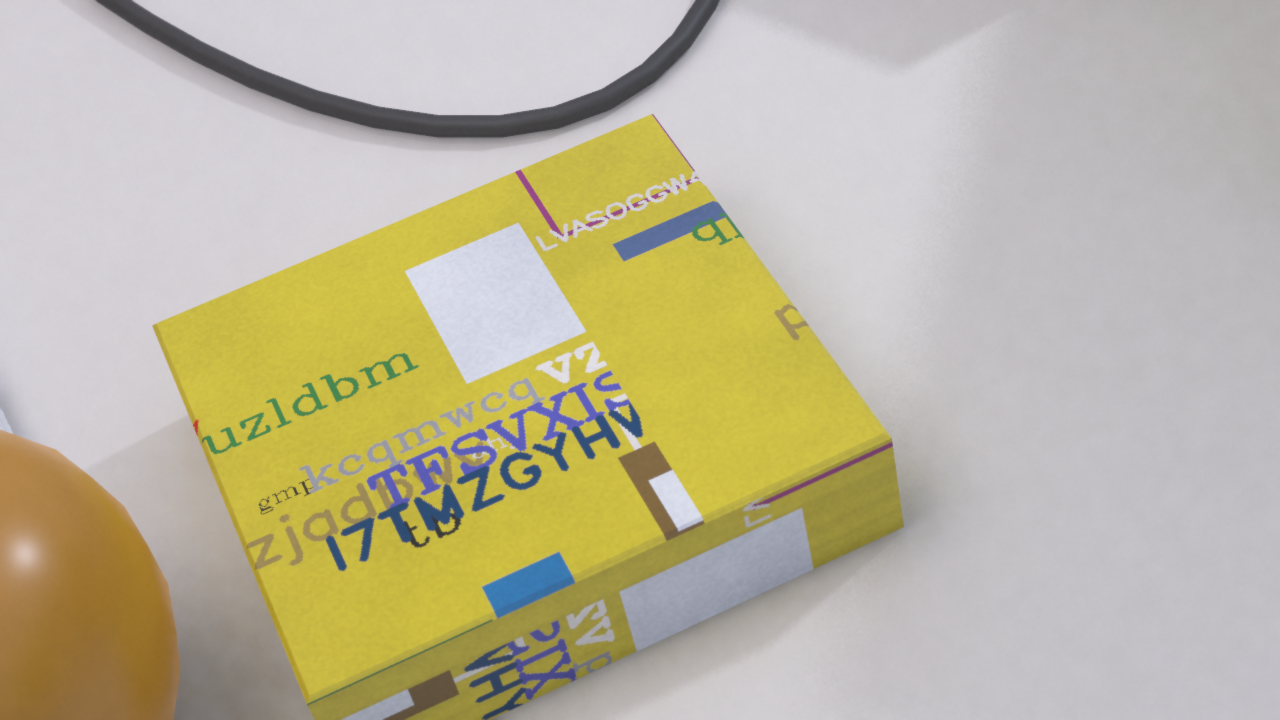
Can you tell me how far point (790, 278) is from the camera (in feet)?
1.222

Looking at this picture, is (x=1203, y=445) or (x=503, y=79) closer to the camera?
(x=1203, y=445)

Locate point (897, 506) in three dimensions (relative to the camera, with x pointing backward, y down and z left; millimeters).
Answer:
(-328, 21, -38)

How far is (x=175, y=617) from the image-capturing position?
34.5 centimetres

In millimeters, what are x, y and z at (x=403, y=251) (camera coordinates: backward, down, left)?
(-361, -17, 38)

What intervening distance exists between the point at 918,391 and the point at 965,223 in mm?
38

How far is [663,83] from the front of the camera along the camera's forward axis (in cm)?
41.3

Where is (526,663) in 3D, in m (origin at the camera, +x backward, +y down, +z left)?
(-0.316, 0.043, 0.016)

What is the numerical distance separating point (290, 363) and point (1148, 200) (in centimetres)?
14.3

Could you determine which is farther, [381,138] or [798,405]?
[381,138]

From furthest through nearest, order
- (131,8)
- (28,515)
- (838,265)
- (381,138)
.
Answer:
(131,8)
(381,138)
(838,265)
(28,515)

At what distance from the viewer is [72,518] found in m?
0.292

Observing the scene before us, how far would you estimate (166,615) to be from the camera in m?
0.304

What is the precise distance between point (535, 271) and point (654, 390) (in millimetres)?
34

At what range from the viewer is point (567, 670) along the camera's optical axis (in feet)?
1.052

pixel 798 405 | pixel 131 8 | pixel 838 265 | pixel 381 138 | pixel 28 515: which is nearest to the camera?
pixel 28 515

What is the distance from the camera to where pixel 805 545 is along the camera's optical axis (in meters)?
0.325

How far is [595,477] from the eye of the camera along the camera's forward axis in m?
0.321

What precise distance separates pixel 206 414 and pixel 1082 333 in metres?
0.137

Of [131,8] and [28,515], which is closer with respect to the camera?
[28,515]

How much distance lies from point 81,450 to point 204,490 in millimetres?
26

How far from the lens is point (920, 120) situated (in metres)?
0.394

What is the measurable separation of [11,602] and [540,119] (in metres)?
0.159
